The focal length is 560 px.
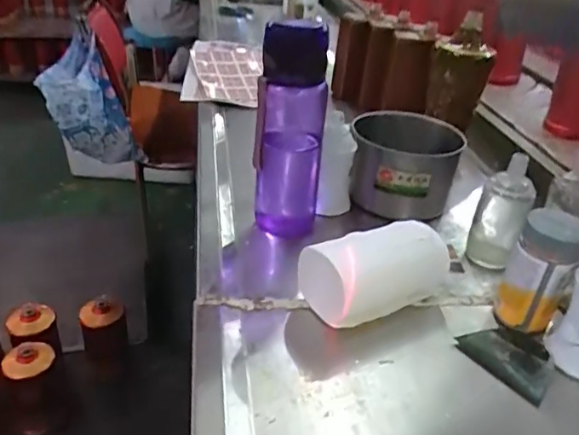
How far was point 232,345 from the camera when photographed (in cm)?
49.2

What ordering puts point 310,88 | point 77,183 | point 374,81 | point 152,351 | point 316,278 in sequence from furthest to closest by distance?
point 77,183 → point 152,351 → point 374,81 → point 310,88 → point 316,278

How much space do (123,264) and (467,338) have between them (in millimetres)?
1092

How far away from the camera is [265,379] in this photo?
0.450 metres

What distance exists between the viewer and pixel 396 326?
0.526m

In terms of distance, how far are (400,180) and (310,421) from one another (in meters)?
0.326

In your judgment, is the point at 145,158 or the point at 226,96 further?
the point at 145,158

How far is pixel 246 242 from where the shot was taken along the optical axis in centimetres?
63.9

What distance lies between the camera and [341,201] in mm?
681

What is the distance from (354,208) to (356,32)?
17.22 inches

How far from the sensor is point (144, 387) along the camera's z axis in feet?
3.748

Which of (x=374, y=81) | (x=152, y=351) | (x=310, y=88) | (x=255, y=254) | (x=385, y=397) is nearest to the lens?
(x=385, y=397)

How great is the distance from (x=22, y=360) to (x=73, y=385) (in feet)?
0.773

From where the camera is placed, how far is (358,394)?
0.438 meters

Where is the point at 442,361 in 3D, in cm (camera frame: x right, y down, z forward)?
(14.5, 13.6, 52.8)

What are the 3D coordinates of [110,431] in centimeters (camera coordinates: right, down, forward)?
(-34.4, 40.9, 107.1)

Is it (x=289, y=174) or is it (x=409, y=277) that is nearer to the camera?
(x=409, y=277)

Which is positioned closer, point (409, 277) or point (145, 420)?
point (409, 277)

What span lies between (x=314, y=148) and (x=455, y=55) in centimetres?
35.1

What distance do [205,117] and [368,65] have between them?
1.047 feet

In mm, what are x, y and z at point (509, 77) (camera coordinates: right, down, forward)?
(439, -279, 1113)

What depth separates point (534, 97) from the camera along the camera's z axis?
1.134 metres

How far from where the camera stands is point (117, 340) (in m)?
1.318
